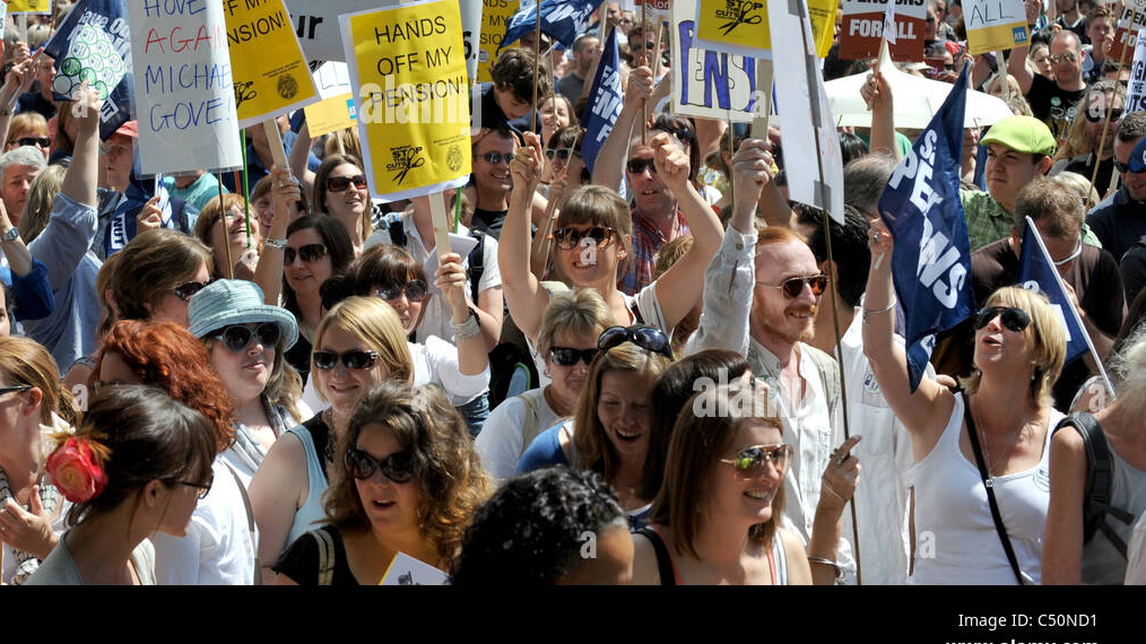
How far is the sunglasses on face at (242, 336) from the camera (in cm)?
484.0
